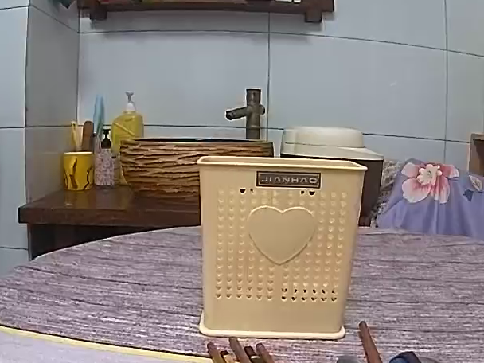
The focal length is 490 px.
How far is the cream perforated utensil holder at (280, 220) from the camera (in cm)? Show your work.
Actual size: about 12.9 cm
Opposite edges: (203, 246), (354, 249)
Apparent size = sqrt((354 - 203)^2 + (249 - 246)^2) = 151 px
Distance = focal length * actual size / apparent size = 490 * 12.9 / 151 = 41.9 cm
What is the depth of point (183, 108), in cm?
145.8
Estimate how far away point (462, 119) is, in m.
1.390
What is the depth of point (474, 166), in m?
1.391
